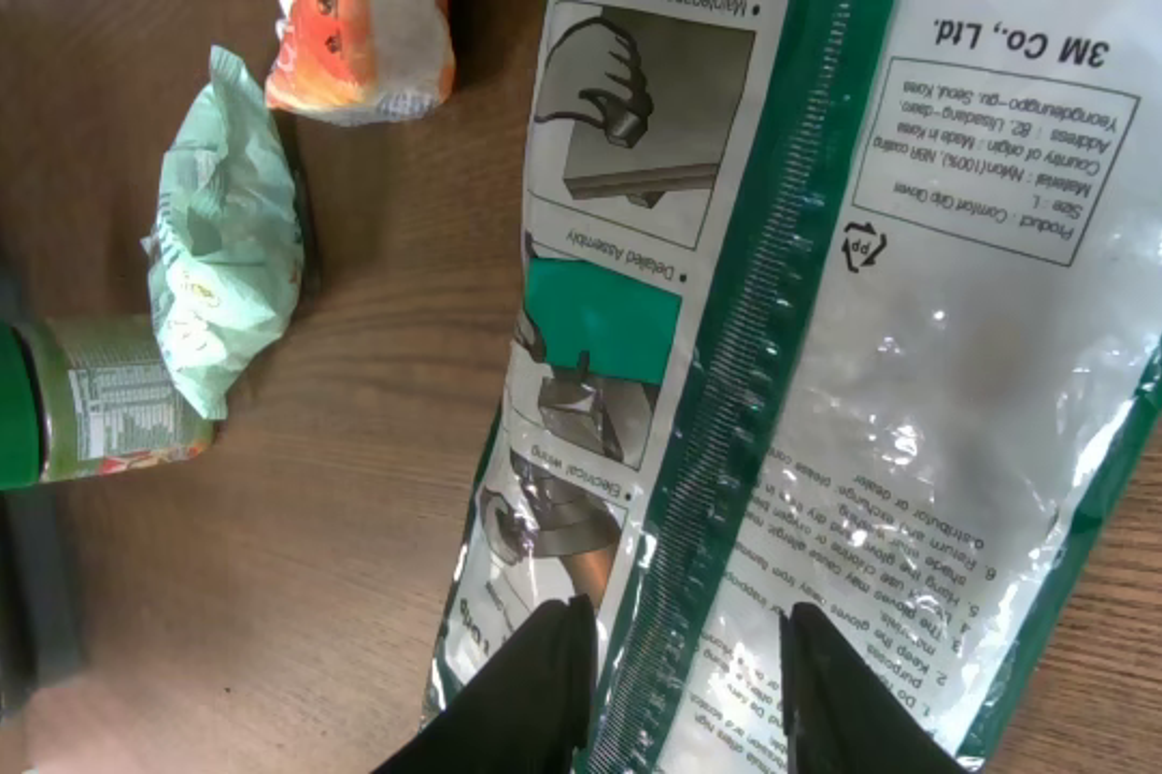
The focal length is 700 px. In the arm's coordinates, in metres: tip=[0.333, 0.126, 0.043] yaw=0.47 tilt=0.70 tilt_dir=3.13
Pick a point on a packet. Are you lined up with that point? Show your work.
Packet: at (362, 72)
Spot straight below the gripper: (801, 555)
Offset right in the picture ≈ -0.101 m
Offset up in the picture ≈ 0.096 m
Picture right, in the arm's axes = (cos(yaw), sin(yaw)) = (cos(0.47), sin(0.47)) = (0.892, 0.453)
Picture up, in the arm's axes = (-sin(yaw), cos(yaw)) = (-0.453, 0.892)
Move = offset right × picture right + offset up × picture up = -0.101 × (0.892, 0.453) + 0.096 × (-0.453, 0.892) = (-0.134, 0.040) m
Goal = tip + move = (0.333, 0.126) + (-0.134, 0.040) = (0.199, 0.166) m
Length of the move = √((-0.134)² + 0.040²) = 0.140 m
Lined up (within 0.02 m)? 0.140 ≥ 0.02, so no
